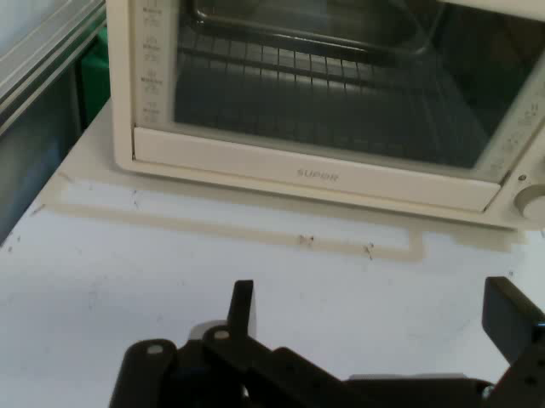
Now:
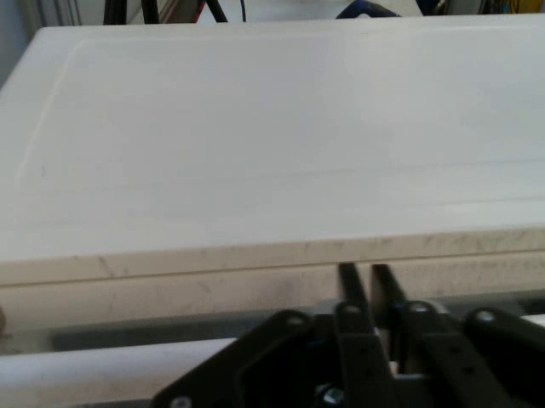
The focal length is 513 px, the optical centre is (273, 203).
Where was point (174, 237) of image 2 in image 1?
out of view
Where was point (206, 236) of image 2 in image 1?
out of view
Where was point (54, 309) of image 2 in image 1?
out of view
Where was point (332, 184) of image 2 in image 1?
out of view
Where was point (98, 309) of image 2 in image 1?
out of view
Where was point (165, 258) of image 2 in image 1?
out of view
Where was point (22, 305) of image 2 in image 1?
out of view
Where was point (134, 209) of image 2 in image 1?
out of view
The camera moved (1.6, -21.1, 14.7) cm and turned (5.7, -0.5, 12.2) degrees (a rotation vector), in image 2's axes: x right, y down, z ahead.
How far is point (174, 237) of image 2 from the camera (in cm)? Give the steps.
In image 1: out of view, so can't triangulate
Depth ≈ 25.9 cm
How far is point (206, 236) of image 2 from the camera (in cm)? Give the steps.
In image 1: out of view, so can't triangulate
Depth ≈ 25.9 cm
